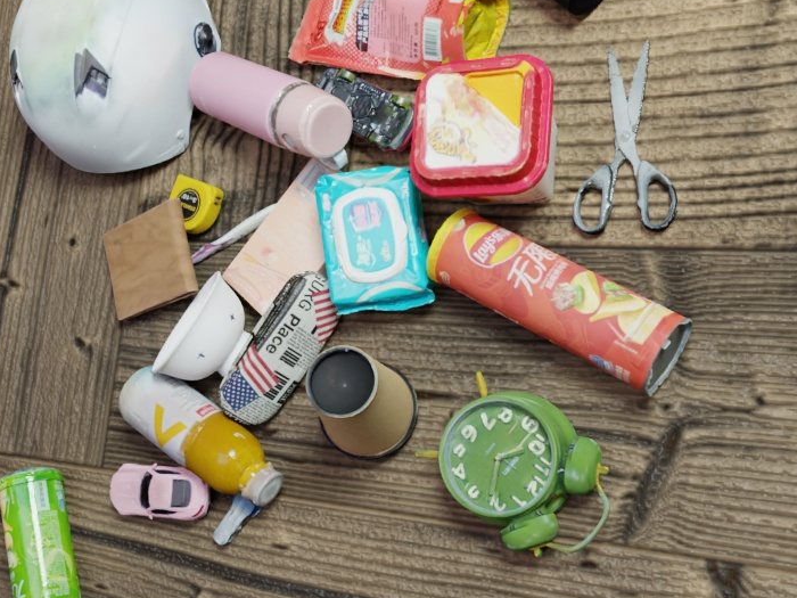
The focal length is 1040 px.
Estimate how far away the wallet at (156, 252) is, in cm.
109.0
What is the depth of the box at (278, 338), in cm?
100.0
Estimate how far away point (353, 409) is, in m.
0.870
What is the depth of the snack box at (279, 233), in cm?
102.5
